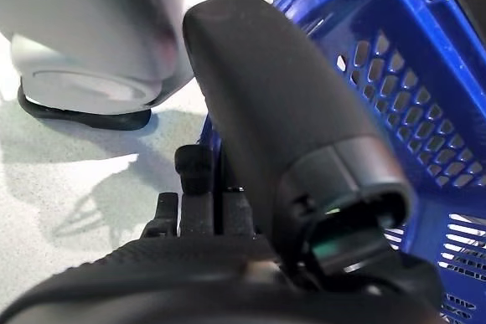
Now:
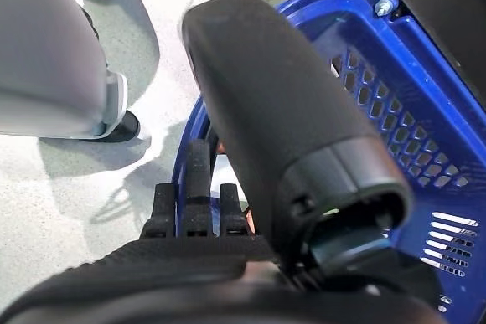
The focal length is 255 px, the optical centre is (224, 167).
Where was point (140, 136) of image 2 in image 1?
[151, 126]
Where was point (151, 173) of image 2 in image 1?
[158, 166]
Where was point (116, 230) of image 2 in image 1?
[118, 225]
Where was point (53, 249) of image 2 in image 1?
[48, 241]
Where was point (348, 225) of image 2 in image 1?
on the gripper
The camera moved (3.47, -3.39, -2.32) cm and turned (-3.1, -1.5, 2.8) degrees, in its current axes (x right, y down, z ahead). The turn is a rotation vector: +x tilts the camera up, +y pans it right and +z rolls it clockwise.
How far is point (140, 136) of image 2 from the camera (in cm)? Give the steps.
Match in image 1: (151, 126)
Lens distortion: small
With the camera's turn undone = (151, 126) rotated by (3.1, 1.5, -2.8) degrees = (155, 116)
Disparity in y = 116 − 136 = -20 px
Pixels from centre = 116 − 167 = -51 px
Depth = (focal length × move down − pixels from centre × move ahead) / disparity = (255 × (-3.39) − (-51) × (-2.32)) / (-20) = (-864.45 − 118.32) / (-20) = -982.77 / (-20) = 49.1 cm
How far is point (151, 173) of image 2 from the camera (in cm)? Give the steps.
Match in image 1: (158, 166)
Lens distortion: small
With the camera's turn undone = (158, 166) rotated by (3.1, 1.5, -2.8) degrees = (165, 155)
Disparity in y = 155 − 173 = -18 px
Pixels from centre = 155 − 167 = -12 px
Depth = (focal length × move down − pixels from centre × move ahead) / disparity = (255 × (-3.39) − (-12) × (-2.32)) / (-18) = (-864.45 − 27.84) / (-18) = -892.29 / (-18) = 49.6 cm
